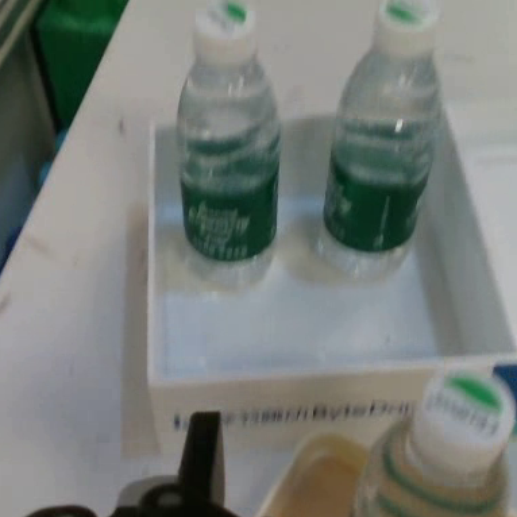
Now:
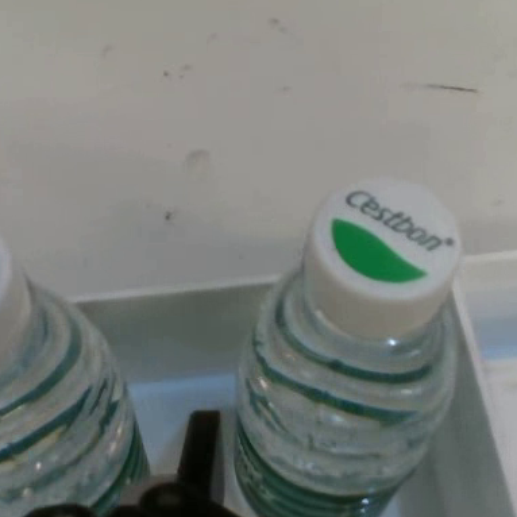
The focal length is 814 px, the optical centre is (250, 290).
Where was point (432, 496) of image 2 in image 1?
[437, 263]
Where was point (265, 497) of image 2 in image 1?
[342, 212]
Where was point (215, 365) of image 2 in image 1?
[308, 191]
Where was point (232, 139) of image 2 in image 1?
[318, 85]
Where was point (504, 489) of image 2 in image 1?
[471, 208]
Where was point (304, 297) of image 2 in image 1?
[371, 54]
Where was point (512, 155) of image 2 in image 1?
[497, 98]
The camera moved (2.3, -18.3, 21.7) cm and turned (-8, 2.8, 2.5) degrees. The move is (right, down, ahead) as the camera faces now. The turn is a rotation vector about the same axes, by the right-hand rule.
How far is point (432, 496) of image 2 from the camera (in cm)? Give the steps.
Match in image 1: (437, 263)
Lens distortion: small
With the camera's turn undone = (437, 263) rotated by (8, -2.8, -2.5) degrees = (394, 141)
Disparity in y = 141 - 496 = -355 px
Pixels from centre = 141 - 290 = -149 px
Depth = (focal length · move down - pixels from centre · move ahead) / disparity = (814 · (-18.3) - (-149) · 21.7) / (-355) = (-14896.2 - (-3233.3)) / (-355) = -11662.9 / (-355) = 32.9 cm
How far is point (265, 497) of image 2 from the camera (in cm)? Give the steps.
Match in image 1: (342, 212)
Lens distortion: small
With the camera's turn undone = (342, 212) rotated by (8, -2.8, -2.5) degrees = (297, 92)
Disparity in y = 92 - 497 = -405 px
Pixels from centre = 92 - 290 = -198 px
Depth = (focal length · move down - pixels from centre · move ahead) / disparity = (814 · (-18.3) - (-198) · 21.7) / (-405) = (-14896.2 - (-4296.6)) / (-405) = -10599.6 / (-405) = 26.2 cm
